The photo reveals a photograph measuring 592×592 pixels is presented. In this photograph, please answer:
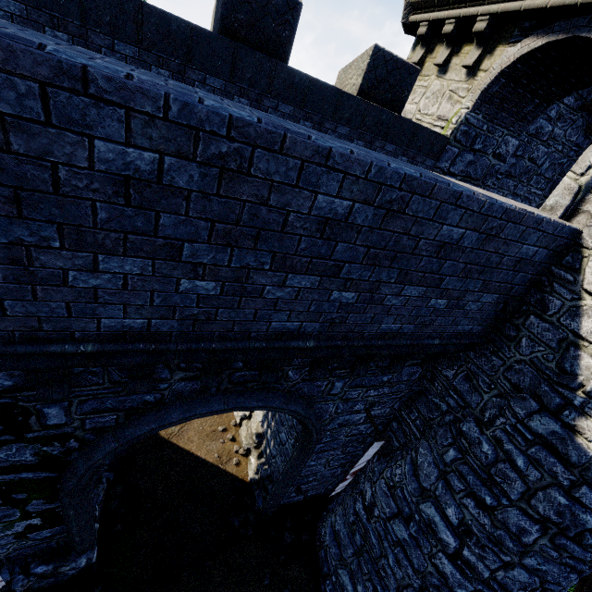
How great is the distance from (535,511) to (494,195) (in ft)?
17.9

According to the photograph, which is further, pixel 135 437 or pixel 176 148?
pixel 135 437

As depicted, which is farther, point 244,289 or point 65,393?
point 65,393

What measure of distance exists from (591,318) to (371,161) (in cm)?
480

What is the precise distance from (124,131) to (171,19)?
376cm

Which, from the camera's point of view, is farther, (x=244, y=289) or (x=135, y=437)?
(x=135, y=437)

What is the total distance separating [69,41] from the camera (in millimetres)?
4234

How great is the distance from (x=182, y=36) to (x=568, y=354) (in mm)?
8159

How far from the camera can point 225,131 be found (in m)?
2.37

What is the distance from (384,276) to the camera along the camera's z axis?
4.03 m

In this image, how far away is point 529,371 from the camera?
556cm

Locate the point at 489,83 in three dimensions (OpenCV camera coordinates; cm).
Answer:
(426, -466, 650)

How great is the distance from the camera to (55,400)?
4.11 m

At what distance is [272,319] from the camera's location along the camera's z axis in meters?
3.84

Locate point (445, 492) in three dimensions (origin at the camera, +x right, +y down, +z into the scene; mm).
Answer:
(3180, 4184, 6301)

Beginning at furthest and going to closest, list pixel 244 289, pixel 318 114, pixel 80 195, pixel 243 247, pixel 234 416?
1. pixel 234 416
2. pixel 318 114
3. pixel 244 289
4. pixel 243 247
5. pixel 80 195

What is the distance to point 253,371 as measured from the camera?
5156mm

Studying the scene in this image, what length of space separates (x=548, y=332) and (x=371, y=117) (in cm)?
542

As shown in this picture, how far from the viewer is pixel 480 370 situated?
6.37m

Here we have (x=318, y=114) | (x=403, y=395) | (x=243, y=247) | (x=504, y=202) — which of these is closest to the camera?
(x=243, y=247)

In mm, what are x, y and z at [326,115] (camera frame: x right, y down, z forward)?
(605, -3637, 5953)

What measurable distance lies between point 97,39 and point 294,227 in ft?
14.2

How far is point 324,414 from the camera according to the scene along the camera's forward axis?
7.04 m
